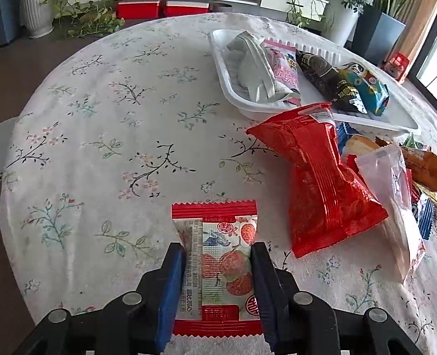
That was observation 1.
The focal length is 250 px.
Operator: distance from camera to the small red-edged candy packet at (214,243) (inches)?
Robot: 4.6
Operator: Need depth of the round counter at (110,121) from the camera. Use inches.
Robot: 8.7
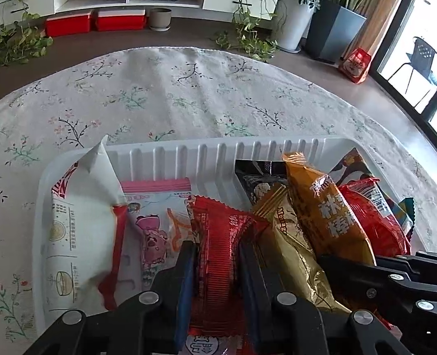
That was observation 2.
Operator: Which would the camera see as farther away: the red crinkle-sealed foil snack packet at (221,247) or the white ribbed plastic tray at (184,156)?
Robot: white ribbed plastic tray
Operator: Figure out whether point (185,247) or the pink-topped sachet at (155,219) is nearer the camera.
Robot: point (185,247)
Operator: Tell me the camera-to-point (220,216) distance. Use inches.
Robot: 4.9
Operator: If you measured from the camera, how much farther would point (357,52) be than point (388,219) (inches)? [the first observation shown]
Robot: 67.5
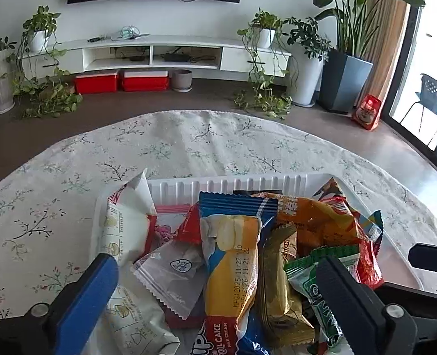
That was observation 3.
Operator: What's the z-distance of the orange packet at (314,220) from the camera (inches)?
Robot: 7.2
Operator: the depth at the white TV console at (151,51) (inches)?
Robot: 62.2
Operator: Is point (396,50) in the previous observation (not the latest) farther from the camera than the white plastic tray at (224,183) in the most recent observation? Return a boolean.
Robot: True
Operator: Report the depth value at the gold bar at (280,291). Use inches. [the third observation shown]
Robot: 5.9
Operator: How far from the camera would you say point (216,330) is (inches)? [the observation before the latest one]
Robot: 4.0
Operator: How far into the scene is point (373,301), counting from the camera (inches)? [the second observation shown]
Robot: 3.8
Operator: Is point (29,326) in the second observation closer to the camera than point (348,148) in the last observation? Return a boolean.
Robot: True
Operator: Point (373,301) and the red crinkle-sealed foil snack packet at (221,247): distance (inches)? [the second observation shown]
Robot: 3.2
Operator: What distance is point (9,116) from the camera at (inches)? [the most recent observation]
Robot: 55.1
